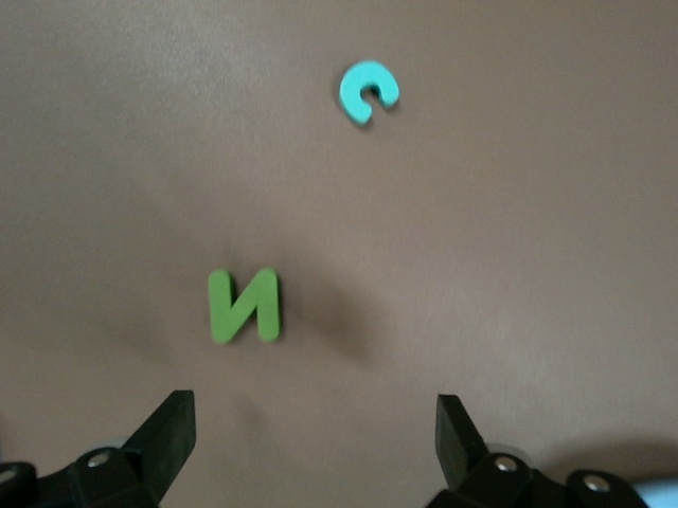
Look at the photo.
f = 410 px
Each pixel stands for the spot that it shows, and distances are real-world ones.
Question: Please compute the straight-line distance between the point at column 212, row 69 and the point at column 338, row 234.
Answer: ~9.1 centimeters

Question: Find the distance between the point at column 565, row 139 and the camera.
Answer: ~19.2 centimeters

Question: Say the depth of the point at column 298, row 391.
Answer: ~19.4 centimeters

